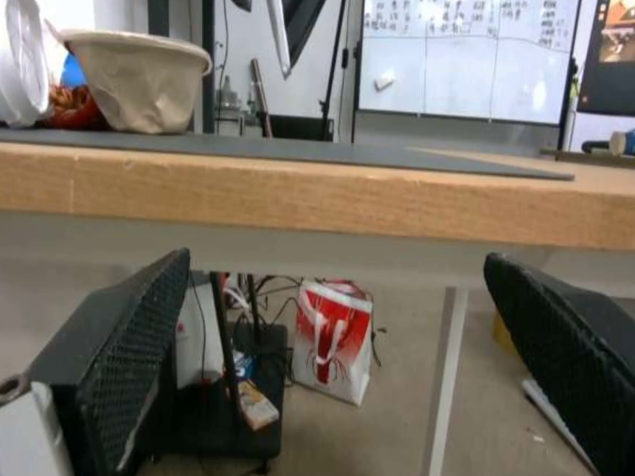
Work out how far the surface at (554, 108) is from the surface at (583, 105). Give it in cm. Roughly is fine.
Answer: about 162 centimeters
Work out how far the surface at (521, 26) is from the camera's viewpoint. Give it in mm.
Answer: about 2460 millimeters
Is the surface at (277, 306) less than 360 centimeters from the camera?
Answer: yes
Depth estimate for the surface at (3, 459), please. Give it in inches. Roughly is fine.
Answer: about 2 inches
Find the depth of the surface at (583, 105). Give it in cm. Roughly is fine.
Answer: about 119 centimeters
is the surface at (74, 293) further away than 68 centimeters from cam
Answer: yes
